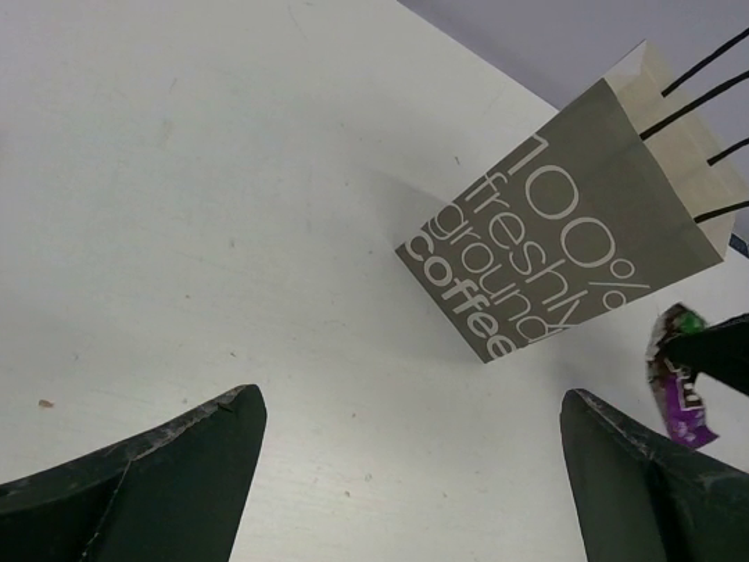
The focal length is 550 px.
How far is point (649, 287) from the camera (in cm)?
34.2
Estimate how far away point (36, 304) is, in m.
0.305
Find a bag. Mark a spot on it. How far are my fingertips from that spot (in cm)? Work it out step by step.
Where the fingertips would meet: at (409, 399), depth: about 14.9 cm
Bag: at (613, 204), depth: about 32.5 cm
Forward = object depth - fingertip depth = 32.5 - 14.9 = 17.6 cm
Right of the fingertips: about 11.6 cm
Down from the fingertips: about -9.7 cm
Straight-line distance = sqrt(forward^2 + right^2 + down^2) = sqrt(17.6^2 + 11.6^2 + (-9.7)^2) = 23.2 cm
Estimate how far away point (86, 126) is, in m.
0.351
